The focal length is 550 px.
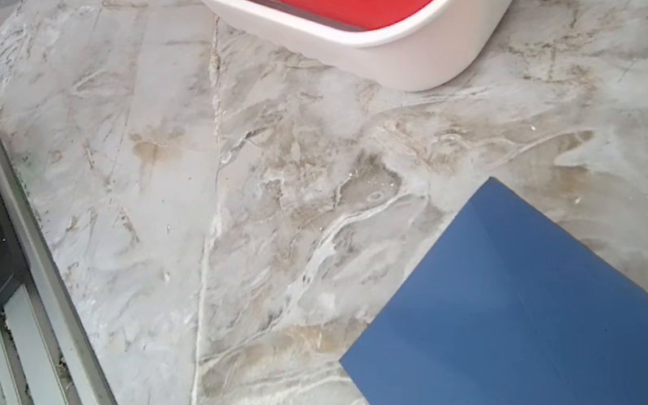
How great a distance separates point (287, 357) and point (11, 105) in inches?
16.37

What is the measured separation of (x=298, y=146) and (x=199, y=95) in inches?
4.26

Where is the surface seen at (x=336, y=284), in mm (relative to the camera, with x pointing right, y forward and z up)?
(7, 280, -37)

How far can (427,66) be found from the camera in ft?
0.870

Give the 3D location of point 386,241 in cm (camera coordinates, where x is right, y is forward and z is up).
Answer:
(3.2, 27.5, -1.7)

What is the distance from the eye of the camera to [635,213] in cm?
22.1

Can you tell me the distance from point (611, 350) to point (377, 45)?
151mm

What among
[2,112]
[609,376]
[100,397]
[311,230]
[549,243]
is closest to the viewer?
[609,376]

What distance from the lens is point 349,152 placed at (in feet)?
1.003

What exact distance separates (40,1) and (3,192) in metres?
0.241

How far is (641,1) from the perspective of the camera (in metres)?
0.250

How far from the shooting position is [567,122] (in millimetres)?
249

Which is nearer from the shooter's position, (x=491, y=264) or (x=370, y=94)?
(x=491, y=264)

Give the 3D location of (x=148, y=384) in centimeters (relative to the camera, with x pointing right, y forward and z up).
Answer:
(-9.8, 31.9, -9.3)

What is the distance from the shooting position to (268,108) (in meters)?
0.352

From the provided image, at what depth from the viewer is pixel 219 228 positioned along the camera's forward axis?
0.335 m

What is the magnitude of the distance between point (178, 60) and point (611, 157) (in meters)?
0.318

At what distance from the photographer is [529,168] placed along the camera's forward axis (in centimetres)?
25.0

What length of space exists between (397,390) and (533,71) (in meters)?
0.157

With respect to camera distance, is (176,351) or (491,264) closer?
(491,264)

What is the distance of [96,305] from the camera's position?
1.198ft

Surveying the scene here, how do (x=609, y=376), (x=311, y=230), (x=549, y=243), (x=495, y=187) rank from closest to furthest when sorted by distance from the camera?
(x=609, y=376)
(x=549, y=243)
(x=495, y=187)
(x=311, y=230)

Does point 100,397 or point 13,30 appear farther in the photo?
point 13,30
